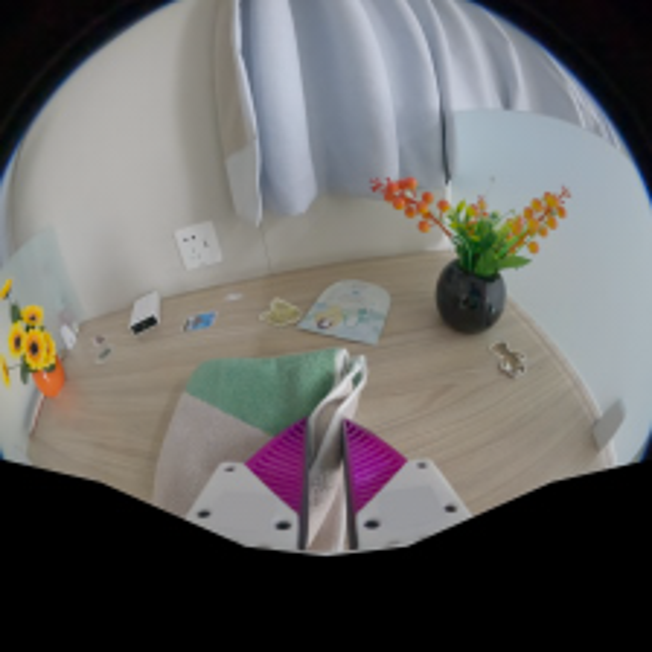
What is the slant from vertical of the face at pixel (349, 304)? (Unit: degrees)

Roughly 89 deg

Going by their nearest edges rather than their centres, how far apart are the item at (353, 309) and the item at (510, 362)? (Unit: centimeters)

Roughly 15.6 centimeters

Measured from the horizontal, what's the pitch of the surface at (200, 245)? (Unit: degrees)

Roughly 88 deg

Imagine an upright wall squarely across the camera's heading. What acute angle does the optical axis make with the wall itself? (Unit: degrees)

Roughly 51 deg

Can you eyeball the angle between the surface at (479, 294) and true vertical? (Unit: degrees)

Roughly 29 deg

